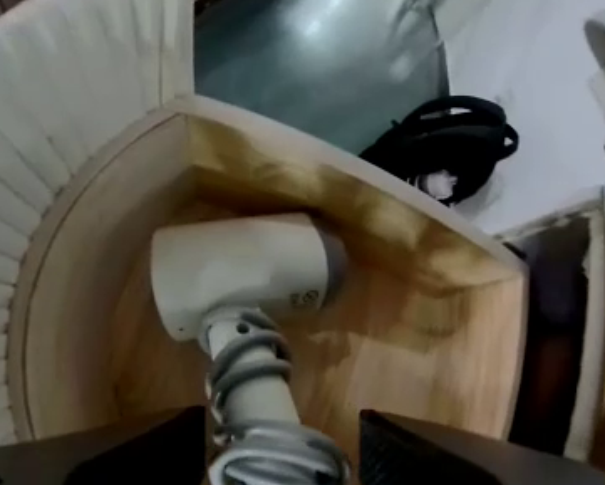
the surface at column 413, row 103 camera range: 119 cm.
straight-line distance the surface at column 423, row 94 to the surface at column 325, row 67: 55 cm.
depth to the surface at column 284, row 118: 90 cm.
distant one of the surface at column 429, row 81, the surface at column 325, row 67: The surface at column 429, row 81.
